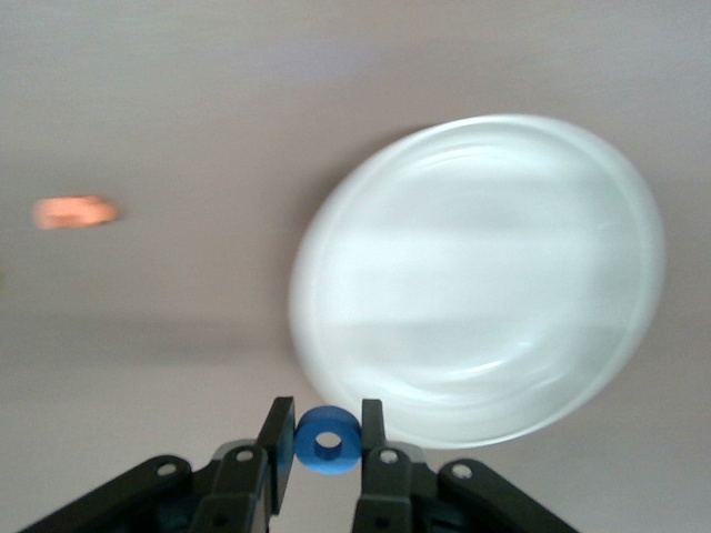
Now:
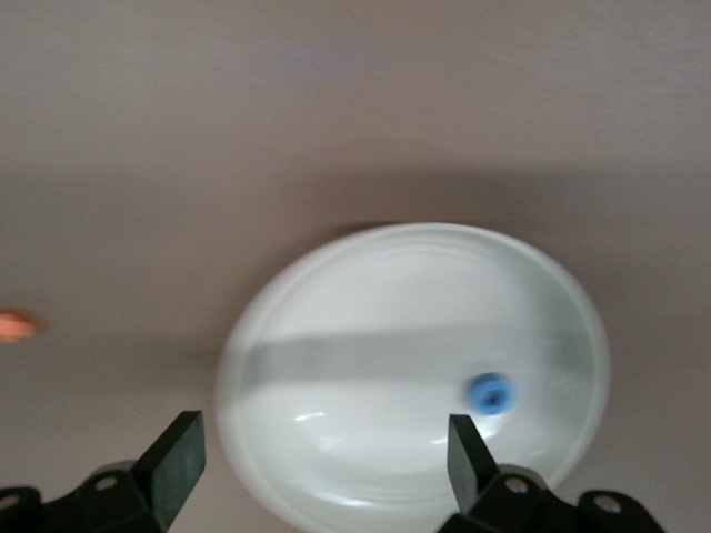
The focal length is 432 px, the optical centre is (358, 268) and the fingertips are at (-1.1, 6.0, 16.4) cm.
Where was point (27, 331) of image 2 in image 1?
[106, 214]
